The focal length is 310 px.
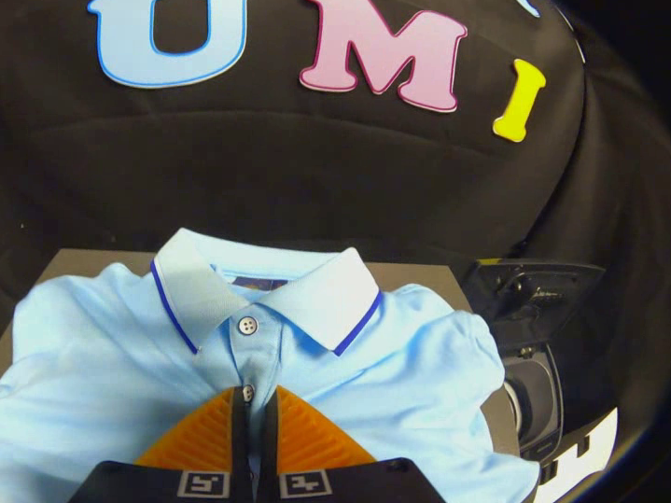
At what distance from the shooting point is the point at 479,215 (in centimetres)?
84.7

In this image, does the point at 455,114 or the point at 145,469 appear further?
the point at 455,114

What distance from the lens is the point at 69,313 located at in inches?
5.09

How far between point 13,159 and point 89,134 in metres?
0.243

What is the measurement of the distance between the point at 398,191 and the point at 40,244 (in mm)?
991

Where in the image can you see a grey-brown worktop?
[429, 274]

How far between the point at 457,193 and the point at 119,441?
863 millimetres

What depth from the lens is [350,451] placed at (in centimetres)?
8.2

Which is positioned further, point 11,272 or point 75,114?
point 11,272

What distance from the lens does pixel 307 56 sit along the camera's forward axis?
1.542 ft

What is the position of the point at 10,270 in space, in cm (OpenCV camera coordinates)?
(-100.0, 4.7, 54.7)

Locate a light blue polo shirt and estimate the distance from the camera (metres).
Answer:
[93,378], 0.108 metres

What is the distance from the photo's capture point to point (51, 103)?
0.343 meters

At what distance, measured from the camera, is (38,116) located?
345 mm

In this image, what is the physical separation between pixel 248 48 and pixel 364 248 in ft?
2.022

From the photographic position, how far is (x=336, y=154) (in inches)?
24.93

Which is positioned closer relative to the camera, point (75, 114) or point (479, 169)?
point (75, 114)

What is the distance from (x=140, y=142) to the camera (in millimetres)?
493

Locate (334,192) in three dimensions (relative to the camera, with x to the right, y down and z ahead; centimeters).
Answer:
(0.2, -15.4, 69.5)
